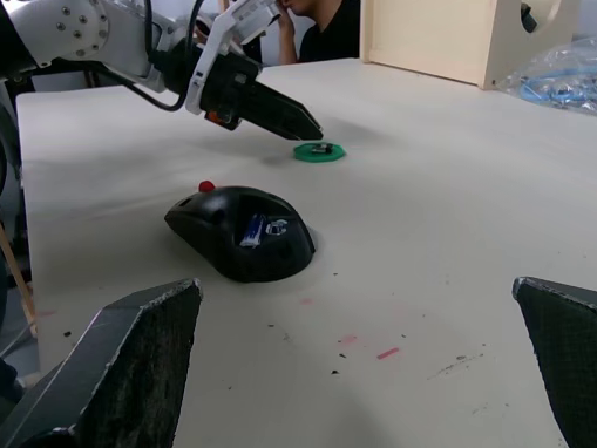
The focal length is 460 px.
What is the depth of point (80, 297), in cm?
25.1
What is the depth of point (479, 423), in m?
0.170
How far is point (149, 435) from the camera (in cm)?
7.1
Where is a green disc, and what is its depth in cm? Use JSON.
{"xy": [316, 153], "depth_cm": 43.0}
